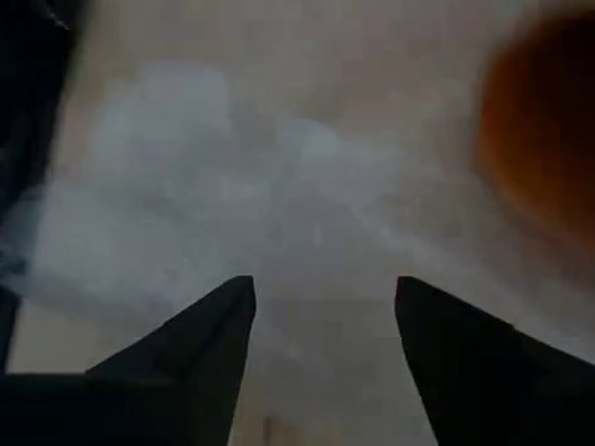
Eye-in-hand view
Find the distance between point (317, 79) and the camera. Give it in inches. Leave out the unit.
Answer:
7.1
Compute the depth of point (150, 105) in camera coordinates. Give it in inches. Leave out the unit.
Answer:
6.8
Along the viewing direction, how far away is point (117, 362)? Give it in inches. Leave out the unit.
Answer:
2.3
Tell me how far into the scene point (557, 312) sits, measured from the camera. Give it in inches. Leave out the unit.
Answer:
6.0
